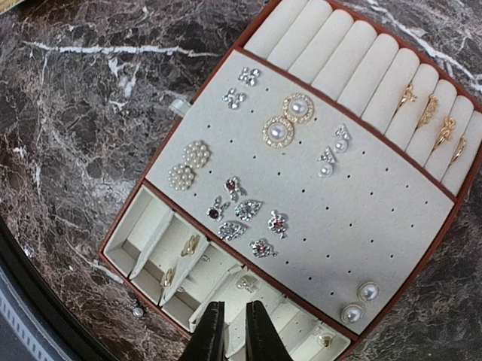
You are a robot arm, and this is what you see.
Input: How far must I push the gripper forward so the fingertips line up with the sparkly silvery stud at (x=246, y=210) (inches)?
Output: 1.7 inches
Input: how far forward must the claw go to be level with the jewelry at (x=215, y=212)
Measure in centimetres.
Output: 4.6 centimetres
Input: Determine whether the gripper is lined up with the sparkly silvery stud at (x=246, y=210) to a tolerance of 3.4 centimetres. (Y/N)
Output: Y
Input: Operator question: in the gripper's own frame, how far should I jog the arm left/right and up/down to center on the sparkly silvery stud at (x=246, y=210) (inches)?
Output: 0.2 inches right / 0.8 inches up
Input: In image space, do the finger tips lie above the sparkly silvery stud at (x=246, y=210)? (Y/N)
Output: N
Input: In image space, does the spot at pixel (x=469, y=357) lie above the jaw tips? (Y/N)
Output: N
